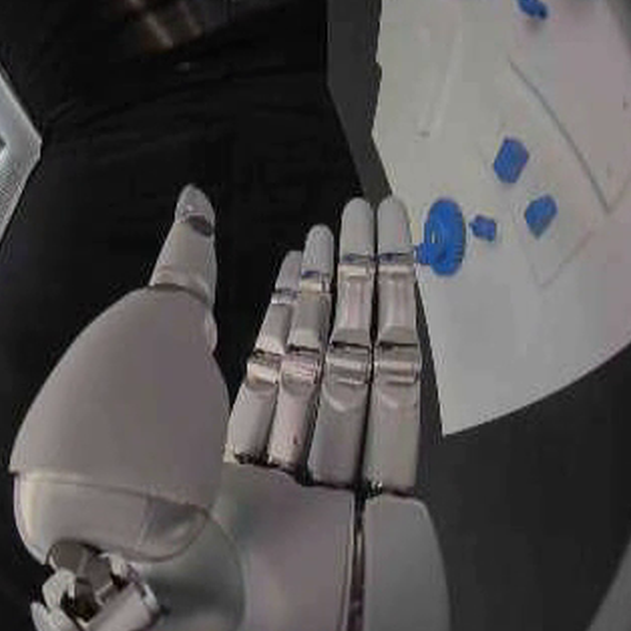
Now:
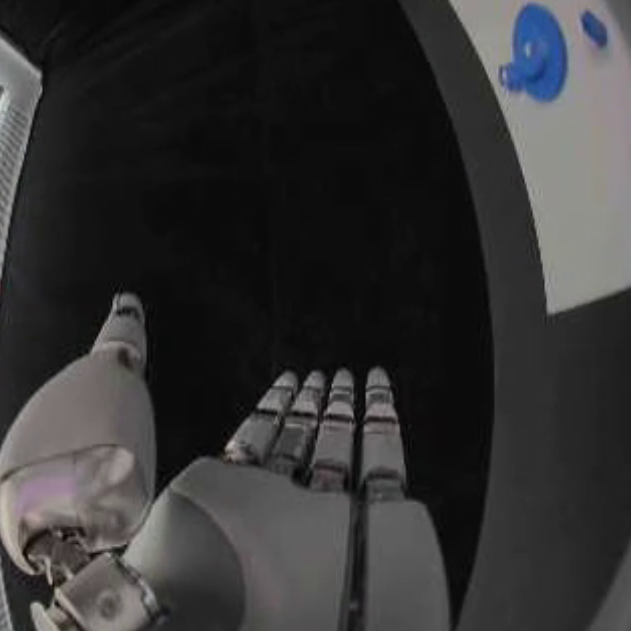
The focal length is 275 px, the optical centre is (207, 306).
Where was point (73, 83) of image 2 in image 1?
[70, 160]
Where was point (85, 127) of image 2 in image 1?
[74, 208]
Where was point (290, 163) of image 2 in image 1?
[253, 290]
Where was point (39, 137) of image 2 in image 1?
[29, 201]
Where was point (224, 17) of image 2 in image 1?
[213, 140]
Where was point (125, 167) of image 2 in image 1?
[105, 259]
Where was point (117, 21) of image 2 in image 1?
[119, 114]
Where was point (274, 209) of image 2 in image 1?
[234, 330]
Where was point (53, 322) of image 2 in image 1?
[14, 386]
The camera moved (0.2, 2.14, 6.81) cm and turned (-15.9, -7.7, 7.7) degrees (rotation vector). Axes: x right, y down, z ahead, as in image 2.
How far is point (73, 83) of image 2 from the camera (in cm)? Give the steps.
In image 1: (70, 160)
Lens distortion: too large to triangulate
Depth by eye ≈ 121.1 cm
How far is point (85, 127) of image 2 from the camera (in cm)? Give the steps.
In image 1: (74, 208)
Lens distortion: too large to triangulate
Depth by eye ≈ 108.6 cm
